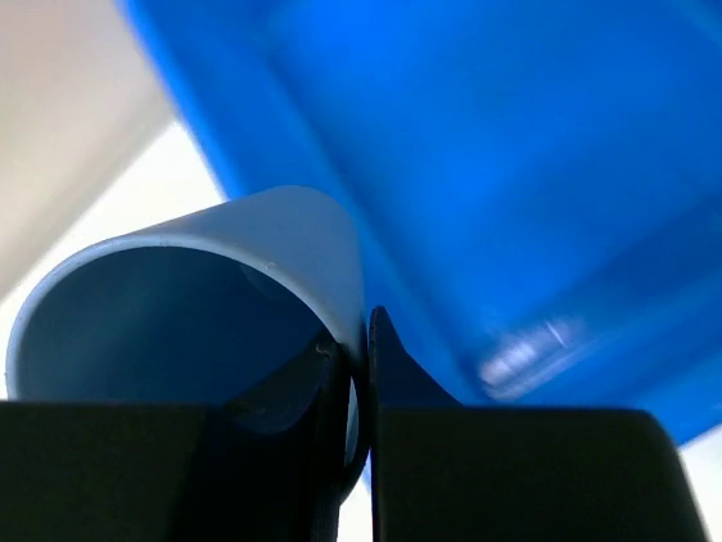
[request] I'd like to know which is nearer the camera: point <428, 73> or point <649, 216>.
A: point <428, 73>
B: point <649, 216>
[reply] B
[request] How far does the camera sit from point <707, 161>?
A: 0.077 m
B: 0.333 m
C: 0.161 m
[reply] B
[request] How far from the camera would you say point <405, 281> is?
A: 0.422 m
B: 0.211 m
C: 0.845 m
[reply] A
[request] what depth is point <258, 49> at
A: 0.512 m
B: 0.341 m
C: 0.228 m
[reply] A
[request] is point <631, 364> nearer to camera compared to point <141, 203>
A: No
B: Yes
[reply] B
